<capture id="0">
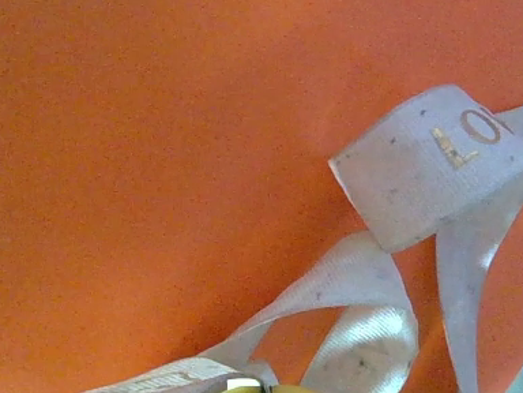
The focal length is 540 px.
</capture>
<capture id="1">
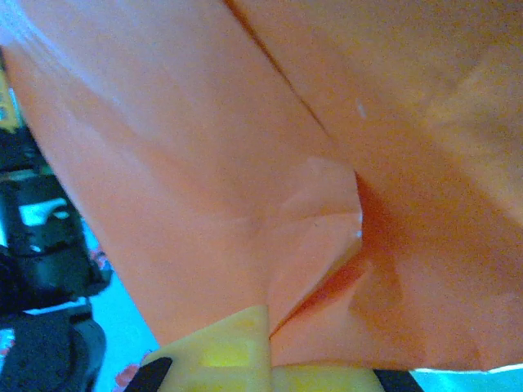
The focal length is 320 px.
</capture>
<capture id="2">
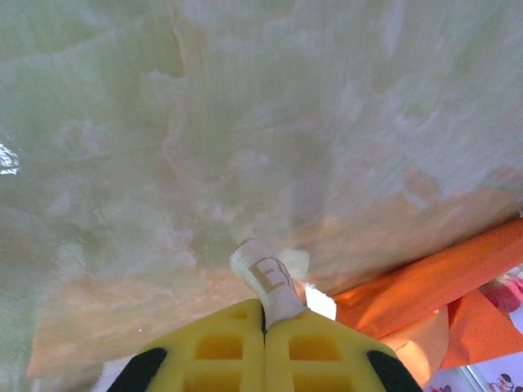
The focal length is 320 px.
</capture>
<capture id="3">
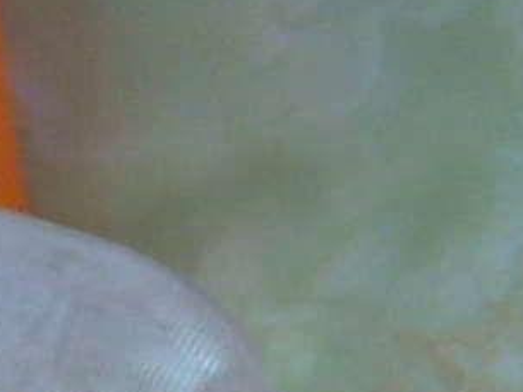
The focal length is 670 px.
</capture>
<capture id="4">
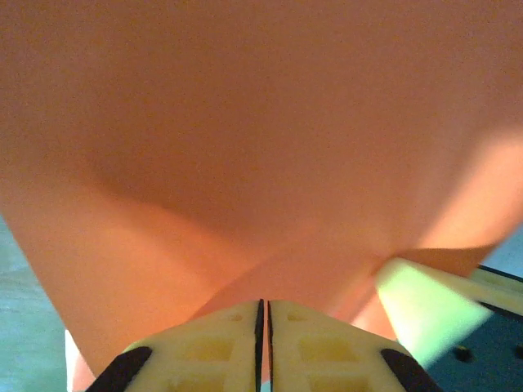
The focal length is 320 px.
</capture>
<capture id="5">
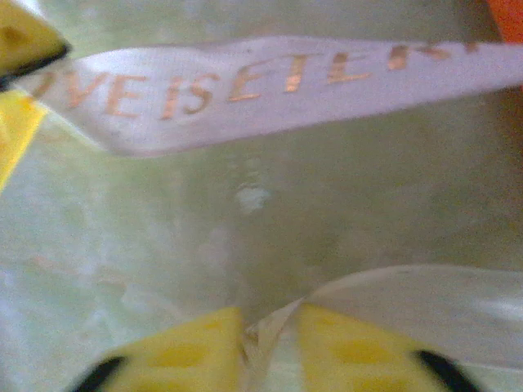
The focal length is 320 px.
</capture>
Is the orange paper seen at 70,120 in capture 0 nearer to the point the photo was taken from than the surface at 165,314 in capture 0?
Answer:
Yes
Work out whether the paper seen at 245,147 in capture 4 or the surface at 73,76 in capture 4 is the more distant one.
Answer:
The paper seen at 245,147 in capture 4, I'd say.
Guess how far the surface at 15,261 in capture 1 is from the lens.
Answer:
24.2 cm from the camera.
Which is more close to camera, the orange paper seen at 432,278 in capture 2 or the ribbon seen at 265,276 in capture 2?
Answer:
Going with the ribbon.
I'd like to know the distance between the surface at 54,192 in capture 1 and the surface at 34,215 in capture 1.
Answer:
Best guess: 2.2 cm.
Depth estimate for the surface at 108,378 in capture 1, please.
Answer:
About 62.6 cm.
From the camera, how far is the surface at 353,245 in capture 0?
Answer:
It's roughly 13.6 cm from the lens.
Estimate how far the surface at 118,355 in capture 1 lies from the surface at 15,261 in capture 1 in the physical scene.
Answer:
Straight line: 50.0 cm.
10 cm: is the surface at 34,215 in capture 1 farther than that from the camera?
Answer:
Yes
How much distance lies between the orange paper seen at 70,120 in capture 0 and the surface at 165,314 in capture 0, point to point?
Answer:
About 5.0 cm apart.
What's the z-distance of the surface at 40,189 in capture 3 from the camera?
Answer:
About 16.9 cm.
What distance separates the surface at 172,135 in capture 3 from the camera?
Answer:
Looks like 16.8 cm.
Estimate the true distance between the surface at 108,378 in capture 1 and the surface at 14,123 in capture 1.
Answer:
Close to 59.6 cm.
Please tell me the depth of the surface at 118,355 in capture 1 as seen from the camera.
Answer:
The depth is 64.6 cm.
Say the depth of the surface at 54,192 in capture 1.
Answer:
It's 23.9 cm away.
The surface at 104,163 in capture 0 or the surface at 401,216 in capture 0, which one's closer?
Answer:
The surface at 104,163 in capture 0 is in front.
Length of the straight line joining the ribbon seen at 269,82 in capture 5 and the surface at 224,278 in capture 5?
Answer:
The distance is about 5.9 cm.
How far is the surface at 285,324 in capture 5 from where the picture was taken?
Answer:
About 9.6 cm from the camera.
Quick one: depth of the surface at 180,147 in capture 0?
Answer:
Maybe 11.2 cm.
